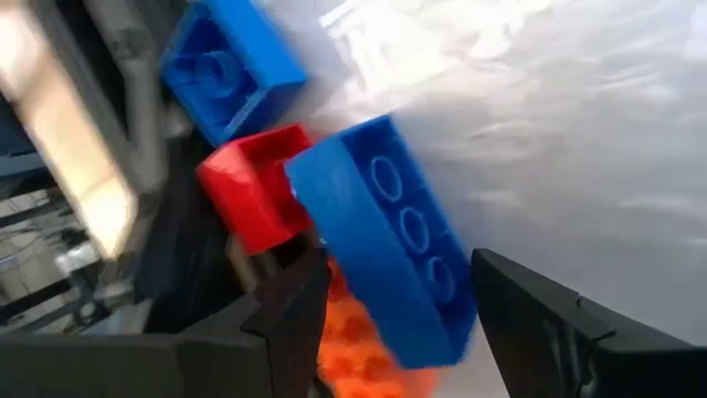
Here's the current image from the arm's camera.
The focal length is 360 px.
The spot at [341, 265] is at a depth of 9.3 cm.
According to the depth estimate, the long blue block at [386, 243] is 8.7 cm from the camera.
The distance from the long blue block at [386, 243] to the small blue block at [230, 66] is 6.5 cm.
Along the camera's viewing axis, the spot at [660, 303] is 8.9 cm out.
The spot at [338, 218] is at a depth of 9.0 cm.
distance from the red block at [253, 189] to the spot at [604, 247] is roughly 9.4 cm
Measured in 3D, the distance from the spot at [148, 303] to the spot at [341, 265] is 5.4 cm.
